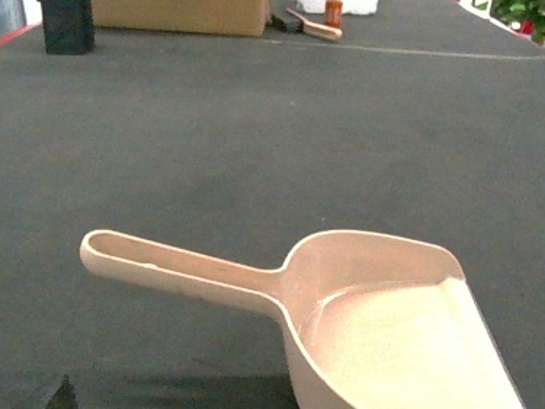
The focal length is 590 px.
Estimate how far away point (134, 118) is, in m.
0.904
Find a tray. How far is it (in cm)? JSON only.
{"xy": [387, 355], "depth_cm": 41.5}
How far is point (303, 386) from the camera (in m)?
0.339
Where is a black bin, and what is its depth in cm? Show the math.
Pixel: (63, 15)
Edge pixels: (42, 17), (91, 16)
Apparent size = sqrt((91 - 42)^2 + (17 - 16)^2) = 49 px
True size: about 9.8 cm
Distance = focal length * true size / apparent size = 590 * 9.8 / 49 = 118.0 cm
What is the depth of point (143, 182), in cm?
69.0
